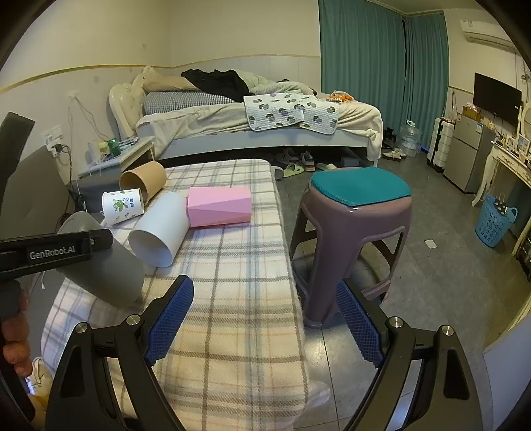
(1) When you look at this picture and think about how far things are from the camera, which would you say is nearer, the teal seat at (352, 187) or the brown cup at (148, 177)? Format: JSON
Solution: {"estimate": "brown cup"}
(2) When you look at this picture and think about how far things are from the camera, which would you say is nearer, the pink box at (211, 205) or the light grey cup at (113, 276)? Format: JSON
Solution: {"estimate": "light grey cup"}
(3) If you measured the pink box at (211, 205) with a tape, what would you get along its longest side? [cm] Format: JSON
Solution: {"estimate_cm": 9.6}
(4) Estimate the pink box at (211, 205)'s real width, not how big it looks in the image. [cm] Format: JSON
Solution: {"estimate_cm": 5.7}
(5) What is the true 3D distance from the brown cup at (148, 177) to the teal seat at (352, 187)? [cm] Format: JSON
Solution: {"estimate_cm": 49.5}
